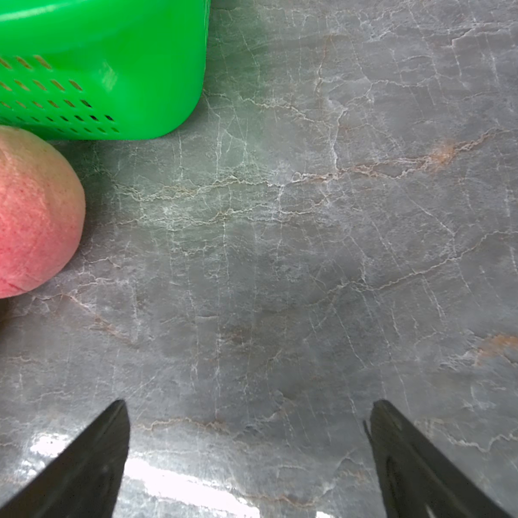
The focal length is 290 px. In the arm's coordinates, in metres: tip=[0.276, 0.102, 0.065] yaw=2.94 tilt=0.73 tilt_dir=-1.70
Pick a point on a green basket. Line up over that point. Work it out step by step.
Green basket: pixel (65, 69)
Spot straight below the gripper: (253, 389)
Offset right in the image ≈ -0.071 m
Offset up in the image ≈ 0.119 m
Image right, in the arm's axes = (cos(yaw), sin(yaw)) = (cos(2.94), sin(2.94)) = (-0.980, 0.200)
Image up, in the arm's axes = (-sin(yaw), cos(yaw)) = (-0.200, -0.980)
Move = offset right × image right + offset up × image up = -0.071 × (-0.980, 0.200) + 0.119 × (-0.200, -0.980) = (0.046, -0.131) m
Target = tip + move = (0.276, 0.102) + (0.046, -0.131) = (0.322, -0.029) m
Distance to move = √(0.046² + (-0.131)²) = 0.139 m
Lined up to begin with (within 0.02 m)? 0.139 ≥ 0.02, so no
